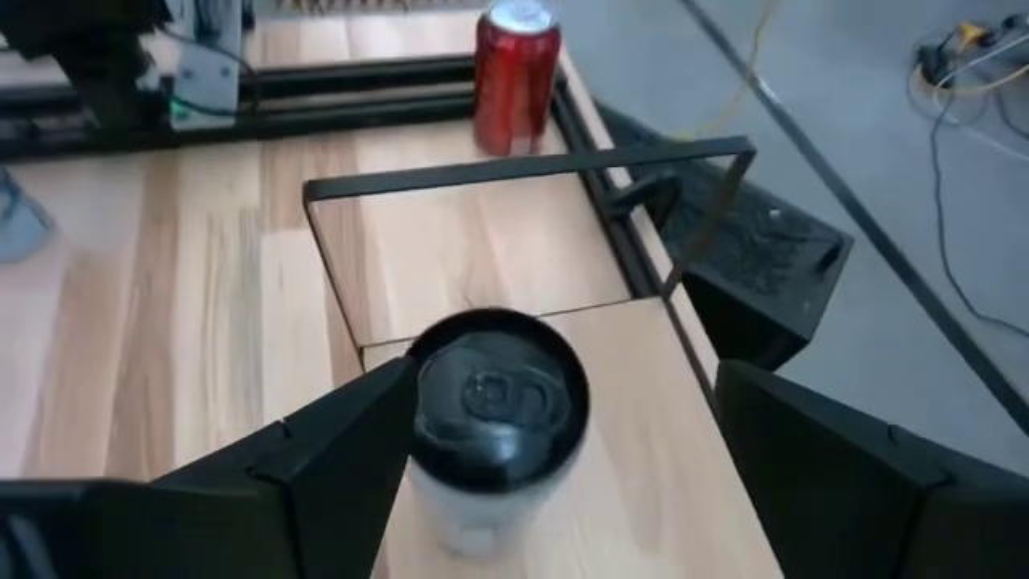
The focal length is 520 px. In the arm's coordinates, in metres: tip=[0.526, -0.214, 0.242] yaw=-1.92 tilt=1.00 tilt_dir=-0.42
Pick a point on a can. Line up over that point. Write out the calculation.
Can: at (489, 409)
Going straight down, the gripper lands at: (544, 443)
Gap right in the image: about -0.016 m
Gap up in the image: about 0.008 m
Image right, in the arm's axes = (cos(yaw), sin(yaw)) = (cos(-1.92), sin(-1.92)) = (-0.342, -0.940)
Image up, in the arm's axes = (-sin(yaw), cos(yaw)) = (0.940, -0.342)
Move = gap right * image right + gap up * image up = -0.016 * (-0.342, -0.940) + 0.008 * (0.940, -0.342) = (0.013, 0.012) m
Target = tip + move = (0.526, -0.214) + (0.013, 0.012) = (0.539, -0.202) m
Distance to move = sqrt(0.013^2 + 0.012^2) = 0.018 m
Lined up to begin with (within 0.02 m)? 0.018 < 0.02, so yes
